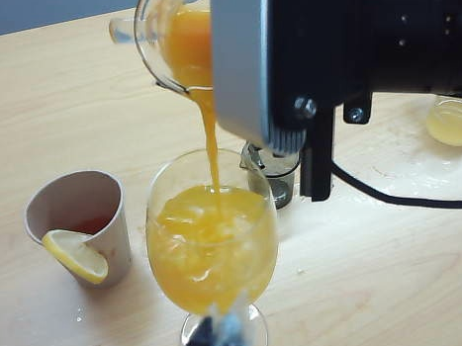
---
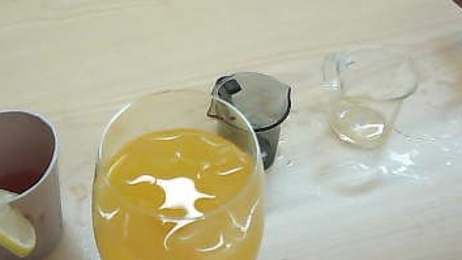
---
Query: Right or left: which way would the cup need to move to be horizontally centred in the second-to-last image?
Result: right
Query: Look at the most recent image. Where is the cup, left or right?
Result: right
